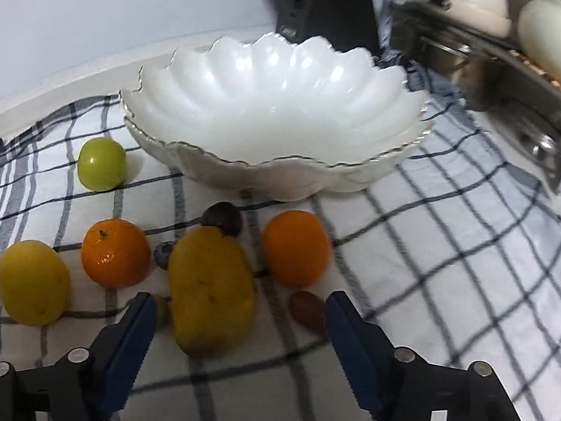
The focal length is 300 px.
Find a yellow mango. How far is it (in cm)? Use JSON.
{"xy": [210, 295], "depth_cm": 14.7}
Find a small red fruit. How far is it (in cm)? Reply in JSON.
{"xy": [306, 310], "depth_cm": 15.9}
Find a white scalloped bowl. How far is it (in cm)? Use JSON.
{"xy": [275, 113], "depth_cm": 31.9}
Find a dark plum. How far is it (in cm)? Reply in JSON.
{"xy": [222, 218], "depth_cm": 19.9}
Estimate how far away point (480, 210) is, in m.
0.215
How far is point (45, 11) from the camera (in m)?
0.281
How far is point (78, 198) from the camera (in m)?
0.250
